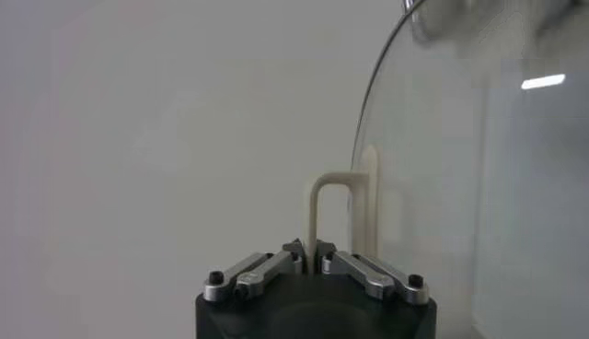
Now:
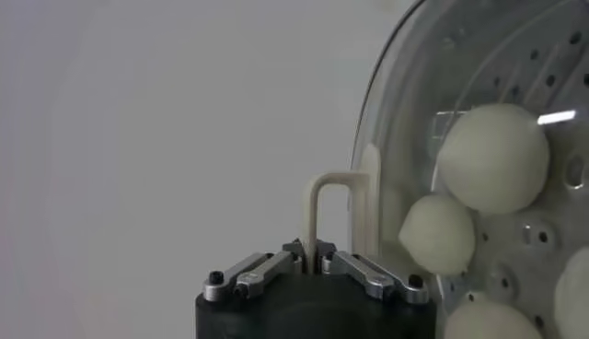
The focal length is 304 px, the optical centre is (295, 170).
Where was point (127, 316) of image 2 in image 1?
[194, 121]
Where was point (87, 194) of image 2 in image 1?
[160, 12]
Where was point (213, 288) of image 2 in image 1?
on the gripper
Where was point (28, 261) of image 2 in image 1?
[117, 70]
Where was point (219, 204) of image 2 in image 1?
[270, 23]
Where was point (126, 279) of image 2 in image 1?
[193, 89]
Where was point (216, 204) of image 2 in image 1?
[268, 23]
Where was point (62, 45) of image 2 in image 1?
out of view
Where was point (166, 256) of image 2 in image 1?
[225, 70]
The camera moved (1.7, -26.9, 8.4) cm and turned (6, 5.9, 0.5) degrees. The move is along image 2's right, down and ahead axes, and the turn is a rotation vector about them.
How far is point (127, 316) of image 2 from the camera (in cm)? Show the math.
In image 1: (194, 121)
Lens distortion: small
Without the rotation = (194, 121) rotated by (-6, -5.9, -0.5) degrees = (159, 153)
Disparity in y = 153 - 316 = -163 px
Pixels from centre = 153 - 170 = -17 px
Depth = (focal length * move down - pixels from centre * move ahead) / disparity = (304 * (-26.9) - (-17) * 8.4) / (-163) = (-8177.6 - (-142.8)) / (-163) = -8034.8 / (-163) = 49.3 cm
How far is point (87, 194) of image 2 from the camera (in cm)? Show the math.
In image 1: (160, 12)
Lens distortion: small
Without the rotation = (160, 12) rotated by (-6, -5.9, -0.5) degrees = (127, 45)
Disparity in y = 45 - 194 = -149 px
Pixels from centre = 45 - 170 = -125 px
Depth = (focal length * move down - pixels from centre * move ahead) / disparity = (304 * (-26.9) - (-125) * 8.4) / (-149) = (-8177.6 - (-1050)) / (-149) = -7127.6 / (-149) = 47.8 cm
